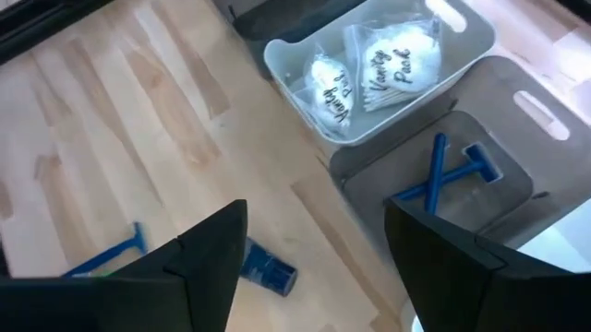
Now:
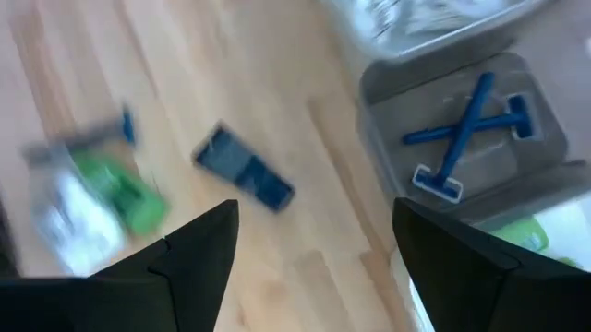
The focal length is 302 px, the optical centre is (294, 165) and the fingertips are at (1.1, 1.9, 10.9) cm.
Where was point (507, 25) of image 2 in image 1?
[447, 91]
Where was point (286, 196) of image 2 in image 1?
[290, 279]
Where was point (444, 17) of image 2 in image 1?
[392, 95]
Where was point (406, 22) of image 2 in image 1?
[363, 103]
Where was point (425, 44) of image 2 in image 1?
[380, 124]
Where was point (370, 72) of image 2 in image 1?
[337, 156]
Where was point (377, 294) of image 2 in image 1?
out of view
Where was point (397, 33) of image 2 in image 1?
[358, 112]
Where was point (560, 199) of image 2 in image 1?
[544, 228]
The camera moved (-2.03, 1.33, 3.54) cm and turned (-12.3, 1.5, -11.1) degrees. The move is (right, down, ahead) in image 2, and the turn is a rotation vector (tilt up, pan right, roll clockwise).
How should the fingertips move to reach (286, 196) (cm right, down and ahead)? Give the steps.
Match in image 1: (290, 279)
Lens distortion: small
Corrected for the turn = (290, 279) rotated by (12.3, -1.5, 11.1) degrees = (268, 207)
Parallax in x = 268 - 286 = -18 px
Pixels from centre = 268 - 294 = -26 px
Depth = (focal length * move right - pixels from centre * move ahead) / parallax = (302 * (-2.03) - (-26) * 3.54) / (-18) = (-613.06 - (-92.04)) / (-18) = -521.02 / (-18) = 28.9 cm
Right of the camera = (x - centre x) * depth / focal length = (286 - 294) * 28.9 / 302 = -0.8 cm
Down from the camera = (y - centre y) * depth / focal length = (196 - 165) * 28.9 / 302 = 3.0 cm
Offset = (right, down, depth) - fingertips = (-0.8, 3.0, 28.9) - (1.1, 1.9, 10.9) = (-1.9, 1.1, 18.0) cm
Would closing now pinch that exact spot? no
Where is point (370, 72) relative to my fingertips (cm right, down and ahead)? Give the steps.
Match in image 1: (337, 156)
Lens distortion: small
Corrected for the turn = (337, 156) rotated by (12.3, -1.5, 11.1) degrees = (337, 98)
Parallax in x = 337 - 370 = -33 px
Pixels from centre = 337 - 294 = 43 px
Depth = (focal length * move right - pixels from centre * move ahead) / parallax = (302 * (-2.03) - 43 * 3.54) / (-33) = (-613.06 - 152.22) / (-33) = -765.28 / (-33) = 23.2 cm
Right of the camera = (x - centre x) * depth / focal length = (370 - 294) * 23.2 / 302 = 5.8 cm
Down from the camera = (y - centre y) * depth / focal length = (72 - 165) * 23.2 / 302 = -7.1 cm
Offset = (right, down, depth) - fingertips = (5.8, -7.1, 23.2) - (1.1, 1.9, 10.9) = (4.7, -9.0, 12.3) cm
Would closing now pinch that exact spot? no
